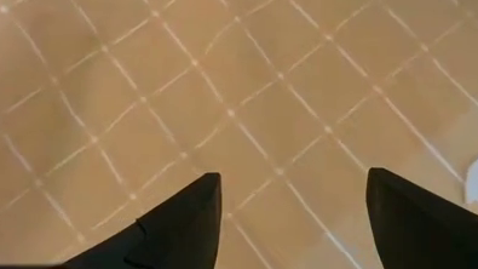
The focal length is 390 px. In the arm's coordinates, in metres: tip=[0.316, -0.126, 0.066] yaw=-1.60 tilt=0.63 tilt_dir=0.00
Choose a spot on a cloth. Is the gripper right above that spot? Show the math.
Cloth: pixel (131, 46)
Going straight down, the gripper lands at: (285, 210)
Offset right in the picture ≈ -0.078 m
Offset up in the picture ≈ 0.083 m
Picture right, in the arm's axes = (cos(yaw), sin(yaw)) = (cos(-1.60), sin(-1.60)) = (-0.029, -1.000)
Picture up, in the arm's axes = (-sin(yaw), cos(yaw)) = (1.000, -0.029)
Move = offset right · picture right + offset up · picture up = -0.078 · (-0.029, -1.000) + 0.083 · (1.000, -0.029) = (0.085, 0.076) m
Goal = tip + move = (0.316, -0.126) + (0.085, 0.076) = (0.401, -0.050) m
Length of the move = √(0.085² + 0.076²) = 0.114 m
Lined up (within 0.02 m)? 0.114 ≥ 0.02, so no
